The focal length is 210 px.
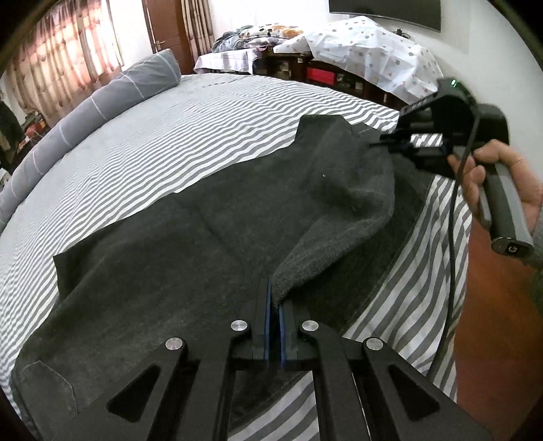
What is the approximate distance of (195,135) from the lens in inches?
13.01

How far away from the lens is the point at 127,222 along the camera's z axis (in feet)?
0.654

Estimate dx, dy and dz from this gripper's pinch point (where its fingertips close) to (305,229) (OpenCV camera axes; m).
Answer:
(0.028, -0.035, 0.041)

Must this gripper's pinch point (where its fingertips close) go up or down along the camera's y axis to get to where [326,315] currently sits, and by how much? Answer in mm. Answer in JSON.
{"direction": "down", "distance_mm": 25}

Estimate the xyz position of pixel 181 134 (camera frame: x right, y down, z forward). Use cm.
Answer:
(-17.5, -18.2, 34.3)

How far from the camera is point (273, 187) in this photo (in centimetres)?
21.2

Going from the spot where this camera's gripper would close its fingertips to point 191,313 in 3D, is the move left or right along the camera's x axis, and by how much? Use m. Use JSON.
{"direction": "left", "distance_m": 0.060}

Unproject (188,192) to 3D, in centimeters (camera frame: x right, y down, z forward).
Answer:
(-9.5, -4.2, 22.2)

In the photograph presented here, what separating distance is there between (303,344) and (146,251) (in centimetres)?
16.6

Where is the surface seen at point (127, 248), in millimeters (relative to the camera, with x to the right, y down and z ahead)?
(-144, 19, 172)

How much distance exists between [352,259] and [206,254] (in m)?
0.120

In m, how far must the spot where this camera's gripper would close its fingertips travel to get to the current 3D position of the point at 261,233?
0.058

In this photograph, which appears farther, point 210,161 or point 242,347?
point 210,161

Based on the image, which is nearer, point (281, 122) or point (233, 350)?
point (233, 350)

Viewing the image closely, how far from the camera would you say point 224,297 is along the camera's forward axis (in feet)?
0.477

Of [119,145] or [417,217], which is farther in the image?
[119,145]

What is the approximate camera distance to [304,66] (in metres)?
1.222

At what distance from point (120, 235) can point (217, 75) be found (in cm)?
91.1

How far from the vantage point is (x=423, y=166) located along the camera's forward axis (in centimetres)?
18.6

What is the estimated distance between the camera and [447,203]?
0.204 meters

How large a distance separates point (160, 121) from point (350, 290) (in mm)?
546

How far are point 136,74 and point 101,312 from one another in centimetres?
98.1

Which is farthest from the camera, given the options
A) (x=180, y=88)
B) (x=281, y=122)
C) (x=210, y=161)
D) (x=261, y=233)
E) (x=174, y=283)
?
(x=180, y=88)

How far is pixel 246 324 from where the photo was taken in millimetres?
77

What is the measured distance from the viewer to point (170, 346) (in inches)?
2.40

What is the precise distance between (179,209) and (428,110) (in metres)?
0.265

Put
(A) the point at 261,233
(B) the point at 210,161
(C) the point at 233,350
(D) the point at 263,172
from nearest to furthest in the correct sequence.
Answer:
(C) the point at 233,350 < (A) the point at 261,233 < (D) the point at 263,172 < (B) the point at 210,161
